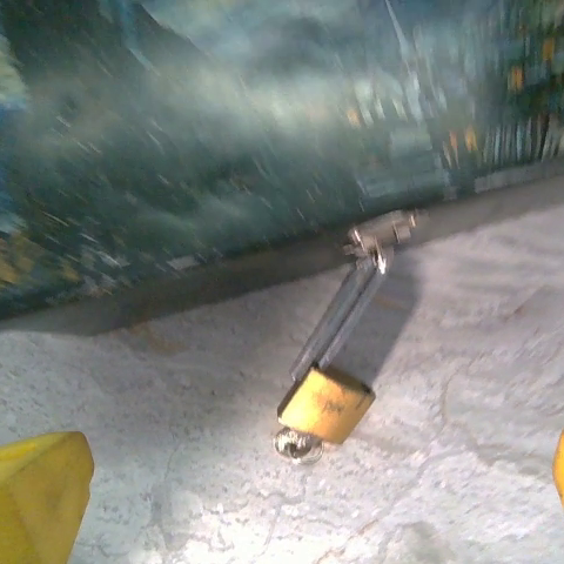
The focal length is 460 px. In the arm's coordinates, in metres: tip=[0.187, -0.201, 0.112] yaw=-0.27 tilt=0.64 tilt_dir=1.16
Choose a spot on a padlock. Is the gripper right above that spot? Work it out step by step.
Padlock: at (324, 405)
Where the gripper would land: (297, 415)
Gap right in the image ≈ 0.011 m
Gap up in the image ≈ 0.003 m
Image right, in the arm's axes = (cos(yaw), sin(yaw)) = (cos(-0.27), sin(-0.27)) = (0.964, -0.267)
Image up, in the arm's axes = (-sin(yaw), cos(yaw)) = (0.267, 0.964)
Move = gap right * image right + gap up * image up = 0.011 * (0.964, -0.267) + 0.003 * (0.267, 0.964) = (0.011, 0.000) m
New position = tip + move = (0.187, -0.201) + (0.011, 0.000) = (0.198, -0.201) m
Length of the move = sqrt(0.011^2 + 0.000^2) = 0.011 m
Lined up (within 0.02 m)? 0.011 < 0.02, so yes
